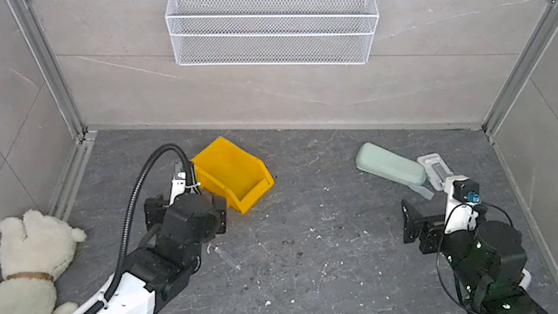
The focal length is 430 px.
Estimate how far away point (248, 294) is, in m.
0.921
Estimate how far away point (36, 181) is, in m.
1.058
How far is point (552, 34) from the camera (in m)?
1.013
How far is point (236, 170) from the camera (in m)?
1.111
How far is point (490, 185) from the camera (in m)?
1.115
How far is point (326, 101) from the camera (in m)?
1.212
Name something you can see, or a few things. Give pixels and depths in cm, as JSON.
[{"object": "white wire mesh basket", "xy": [199, 32], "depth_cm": 95.8}]
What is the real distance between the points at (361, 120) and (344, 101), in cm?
9.2
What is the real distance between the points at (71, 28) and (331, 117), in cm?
71.9
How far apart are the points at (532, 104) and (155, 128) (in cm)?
101.0
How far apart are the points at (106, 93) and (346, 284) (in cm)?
79.1
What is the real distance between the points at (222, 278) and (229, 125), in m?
0.478
